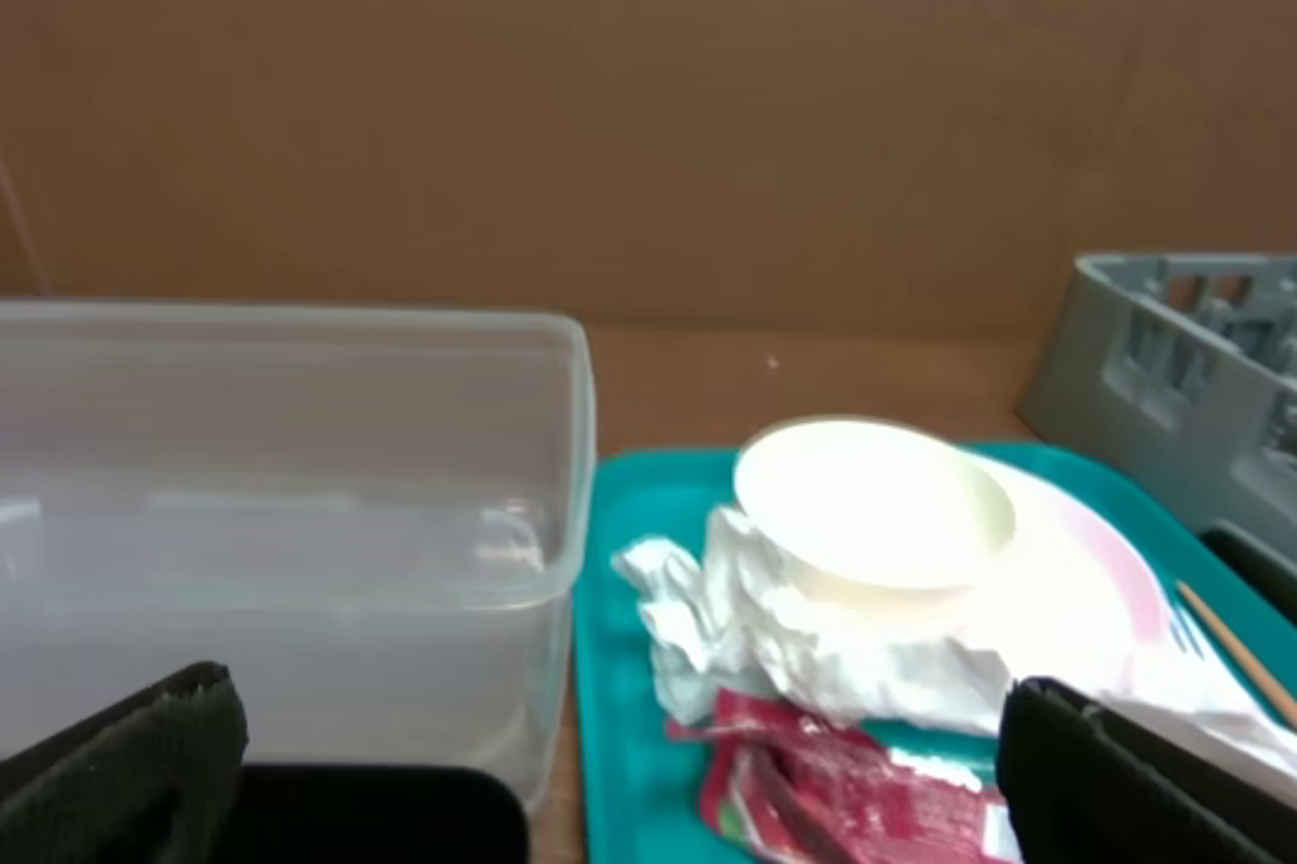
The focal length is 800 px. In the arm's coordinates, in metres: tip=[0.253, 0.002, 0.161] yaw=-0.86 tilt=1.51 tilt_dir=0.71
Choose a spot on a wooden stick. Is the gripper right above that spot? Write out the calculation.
Wooden stick: at (1271, 688)
Going straight down, the gripper lands: below the image
Gap right in the image ~ 0.268 m
Gap up in the image ~ 0.158 m
Image right, in the arm's axes = (cos(yaw), sin(yaw)) = (cos(-0.86), sin(-0.86)) = (0.652, -0.758)
Image up, in the arm's axes = (-sin(yaw), cos(yaw)) = (0.758, 0.652)
Move = gap right * image right + gap up * image up = 0.268 * (0.652, -0.758) + 0.158 * (0.758, 0.652) = (0.295, -0.100) m
Goal = tip + move = (0.253, 0.002) + (0.295, -0.100) = (0.548, -0.098) m
Length of the move = sqrt(0.295**2 + (-0.100)**2) = 0.311 m
Lined up (within 0.02 m)? 0.311 >= 0.02, so no
